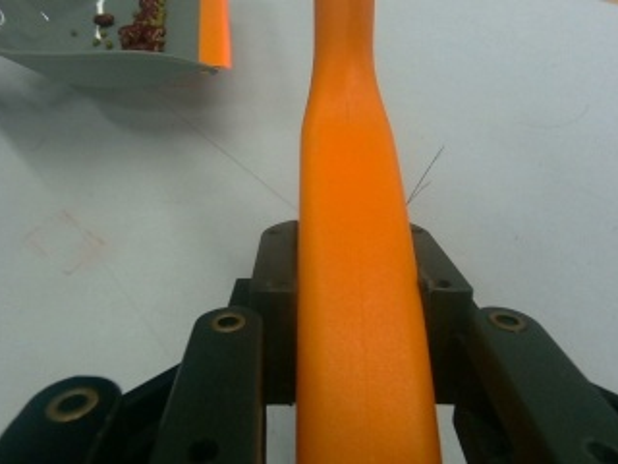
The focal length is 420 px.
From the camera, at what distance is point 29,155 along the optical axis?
10.53 inches

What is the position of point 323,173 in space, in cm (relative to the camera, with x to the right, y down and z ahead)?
(0.3, -1.3, 9.2)

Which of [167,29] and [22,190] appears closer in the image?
[22,190]

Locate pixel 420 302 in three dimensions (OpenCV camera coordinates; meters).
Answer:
(0.021, 0.013, 0.078)

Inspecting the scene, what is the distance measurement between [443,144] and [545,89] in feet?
0.28

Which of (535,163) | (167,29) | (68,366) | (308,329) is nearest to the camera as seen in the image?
(308,329)

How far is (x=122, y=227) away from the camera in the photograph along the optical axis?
0.739 ft

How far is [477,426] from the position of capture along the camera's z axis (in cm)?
6.9

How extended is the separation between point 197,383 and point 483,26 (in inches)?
13.53

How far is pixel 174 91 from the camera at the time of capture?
0.975ft

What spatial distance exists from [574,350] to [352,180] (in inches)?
5.35

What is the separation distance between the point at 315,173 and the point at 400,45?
256mm

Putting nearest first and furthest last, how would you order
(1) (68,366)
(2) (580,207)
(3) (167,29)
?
(1) (68,366) < (2) (580,207) < (3) (167,29)

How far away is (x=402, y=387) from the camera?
0.07 meters

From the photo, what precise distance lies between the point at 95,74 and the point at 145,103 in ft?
0.18

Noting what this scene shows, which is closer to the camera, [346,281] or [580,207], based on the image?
[346,281]

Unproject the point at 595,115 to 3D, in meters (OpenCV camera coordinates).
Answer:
(0.169, -0.069, 0.247)

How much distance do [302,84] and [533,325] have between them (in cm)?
25.2

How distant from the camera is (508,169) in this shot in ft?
0.75

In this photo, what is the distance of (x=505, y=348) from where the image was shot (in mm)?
64

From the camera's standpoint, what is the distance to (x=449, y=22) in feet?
1.05

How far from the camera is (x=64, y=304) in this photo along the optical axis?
0.654ft

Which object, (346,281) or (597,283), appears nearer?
(346,281)
